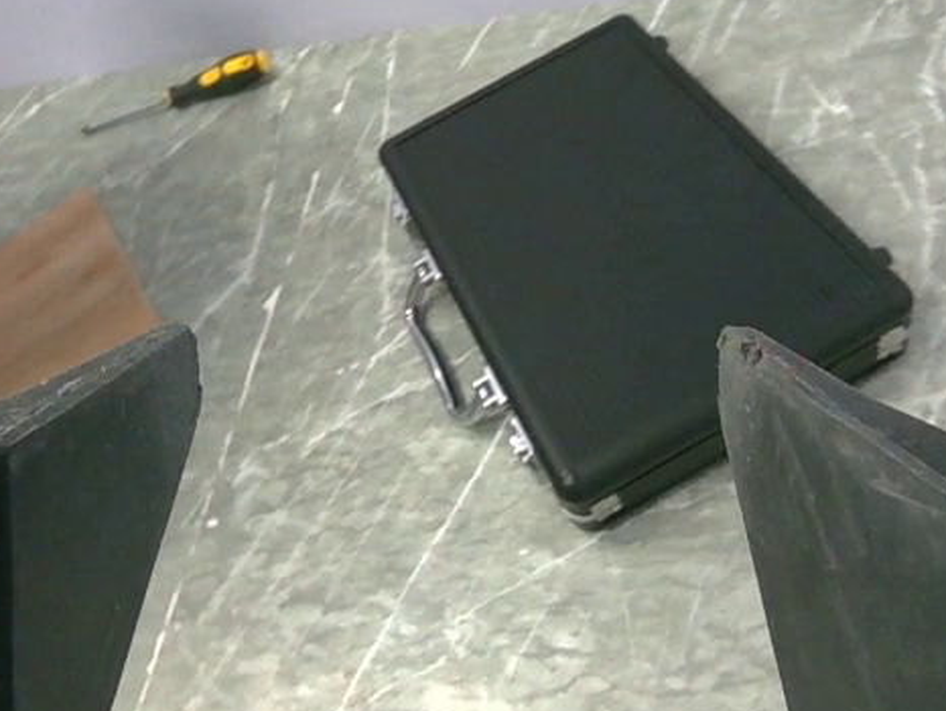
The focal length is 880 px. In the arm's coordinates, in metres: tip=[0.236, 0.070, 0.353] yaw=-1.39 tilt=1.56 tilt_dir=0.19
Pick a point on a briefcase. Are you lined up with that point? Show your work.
Briefcase: at (624, 234)
Spot straight below the gripper: below the picture
Offset right in the picture ≈ -0.002 m
Offset up in the picture ≈ 0.241 m
Picture right, in the arm's axes = (cos(yaw), sin(yaw)) = (cos(-1.39), sin(-1.39)) = (0.180, -0.984)
Picture up, in the arm's axes = (-sin(yaw), cos(yaw)) = (0.984, 0.180)
Move = offset right · picture right + offset up · picture up = -0.002 · (0.180, -0.984) + 0.241 · (0.984, 0.180) = (0.237, 0.045) m
New position = tip + move = (0.236, 0.070) + (0.237, 0.045) = (0.473, 0.115) m
Length of the move = √(0.237² + 0.045²) = 0.241 m
Lined up (within 0.02 m)? 0.241 ≥ 0.02, so no
